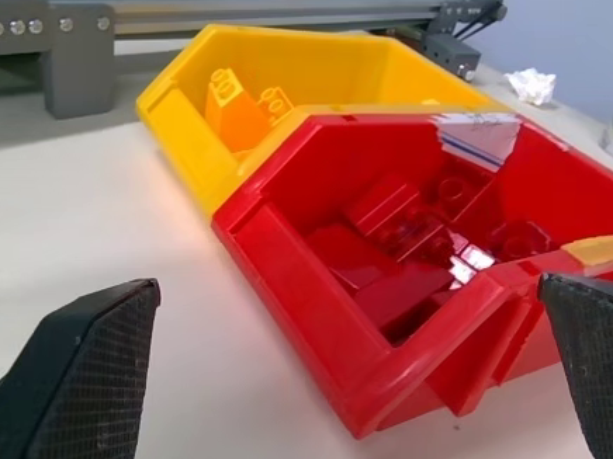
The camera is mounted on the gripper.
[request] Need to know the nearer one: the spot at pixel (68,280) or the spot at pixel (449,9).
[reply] the spot at pixel (68,280)
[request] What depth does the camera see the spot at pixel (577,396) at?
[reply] 9.1cm
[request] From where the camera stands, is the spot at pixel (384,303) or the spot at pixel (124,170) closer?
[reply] the spot at pixel (384,303)
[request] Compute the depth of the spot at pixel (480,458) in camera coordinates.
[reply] 20.1cm
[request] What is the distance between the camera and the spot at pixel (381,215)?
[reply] 25.4cm
